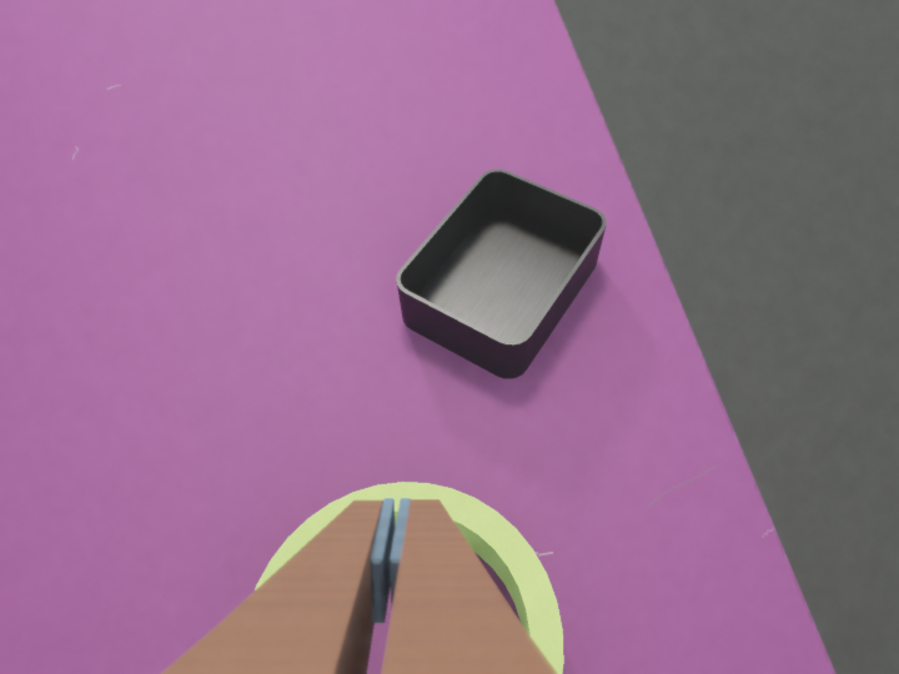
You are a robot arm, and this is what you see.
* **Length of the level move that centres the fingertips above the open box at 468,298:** 144 millimeters
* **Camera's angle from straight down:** 33°
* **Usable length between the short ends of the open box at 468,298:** 76 millimeters
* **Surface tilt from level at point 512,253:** 0°
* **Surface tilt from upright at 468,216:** 0°
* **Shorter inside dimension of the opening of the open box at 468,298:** 57 millimeters
